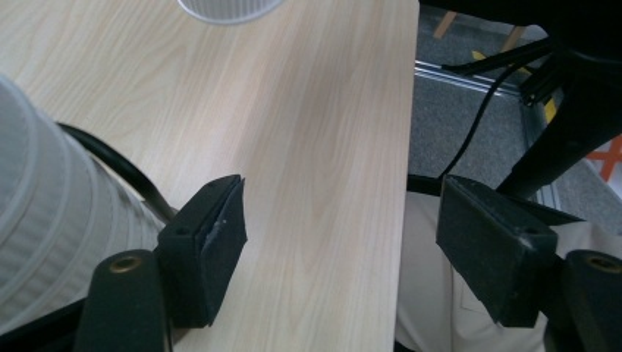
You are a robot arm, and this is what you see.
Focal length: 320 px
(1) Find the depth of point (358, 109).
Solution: 313 millimetres
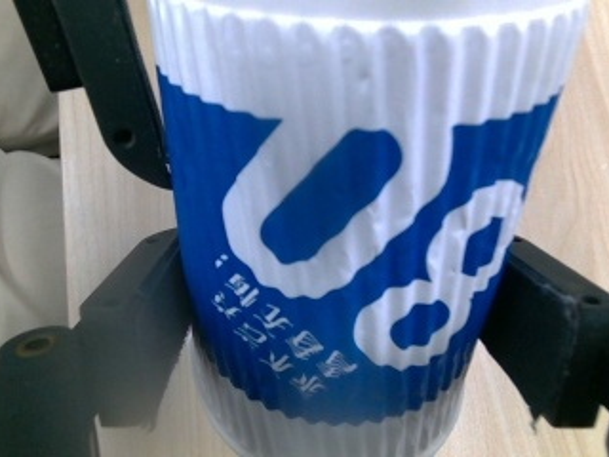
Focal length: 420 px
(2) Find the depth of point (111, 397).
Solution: 68 millimetres
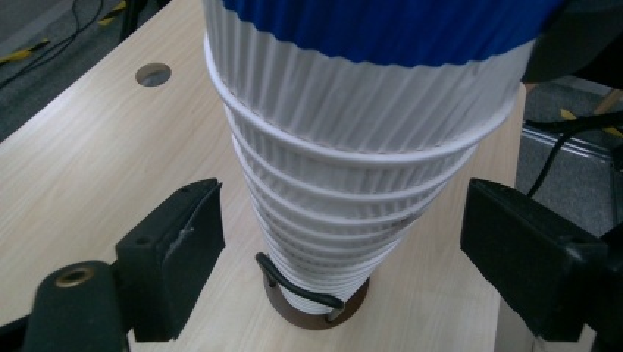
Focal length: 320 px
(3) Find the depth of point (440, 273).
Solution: 341 millimetres
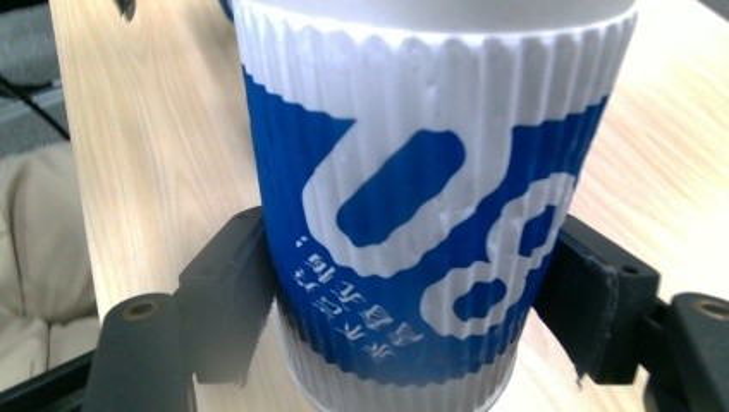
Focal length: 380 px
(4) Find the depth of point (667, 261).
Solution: 251 millimetres
